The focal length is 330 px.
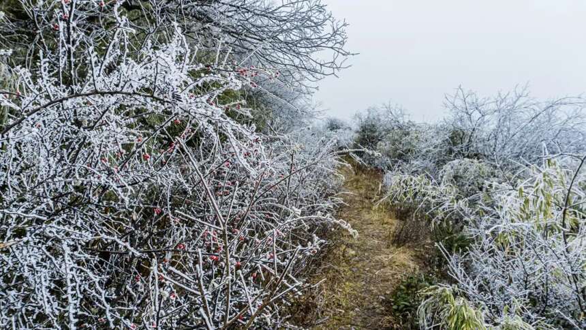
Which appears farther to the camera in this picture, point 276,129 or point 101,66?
point 276,129

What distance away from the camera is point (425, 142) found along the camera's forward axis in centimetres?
895

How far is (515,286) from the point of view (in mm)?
2764

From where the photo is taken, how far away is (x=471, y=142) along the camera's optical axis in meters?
7.48

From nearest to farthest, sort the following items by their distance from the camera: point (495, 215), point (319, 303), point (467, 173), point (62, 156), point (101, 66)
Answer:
point (101, 66) → point (62, 156) → point (319, 303) → point (495, 215) → point (467, 173)

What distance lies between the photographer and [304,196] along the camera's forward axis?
193 inches

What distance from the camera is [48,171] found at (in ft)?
5.55

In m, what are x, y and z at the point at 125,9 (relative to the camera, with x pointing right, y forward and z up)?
(-2.17, 4.25, 2.02)

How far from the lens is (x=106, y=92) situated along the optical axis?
1.18m

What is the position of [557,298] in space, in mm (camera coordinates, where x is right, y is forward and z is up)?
(2197, 2729, -1114)

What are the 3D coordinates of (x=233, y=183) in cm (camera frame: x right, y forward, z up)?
(-61, 335, -19)

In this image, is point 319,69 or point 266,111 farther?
point 266,111

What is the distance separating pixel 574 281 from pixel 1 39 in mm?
5457

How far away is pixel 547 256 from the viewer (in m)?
2.62

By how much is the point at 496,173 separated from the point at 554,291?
149 inches

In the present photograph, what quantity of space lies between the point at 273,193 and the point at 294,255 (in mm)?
2710

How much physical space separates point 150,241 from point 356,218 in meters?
4.92

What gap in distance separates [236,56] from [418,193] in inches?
169

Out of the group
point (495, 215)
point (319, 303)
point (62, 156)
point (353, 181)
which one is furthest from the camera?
point (353, 181)

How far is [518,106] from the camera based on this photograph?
699 cm

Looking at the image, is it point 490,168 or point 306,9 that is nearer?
point 306,9

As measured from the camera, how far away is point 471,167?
244 inches

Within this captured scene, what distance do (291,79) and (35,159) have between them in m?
5.46
